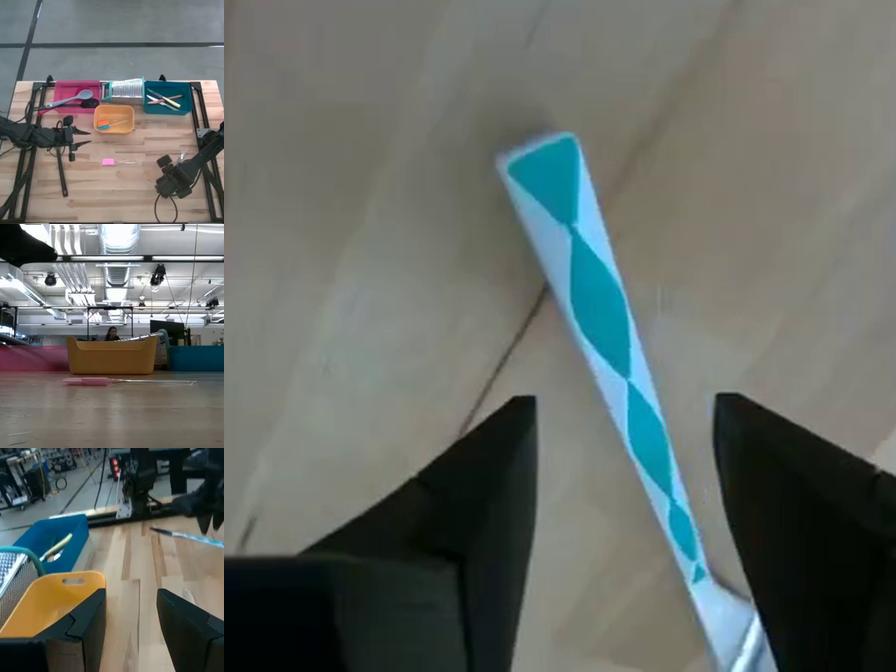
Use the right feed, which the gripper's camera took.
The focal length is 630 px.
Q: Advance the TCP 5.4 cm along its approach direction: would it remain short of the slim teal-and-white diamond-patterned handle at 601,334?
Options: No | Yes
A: No
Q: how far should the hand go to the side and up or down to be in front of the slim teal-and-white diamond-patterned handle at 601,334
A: Left 0.6 cm, up 0.9 cm.
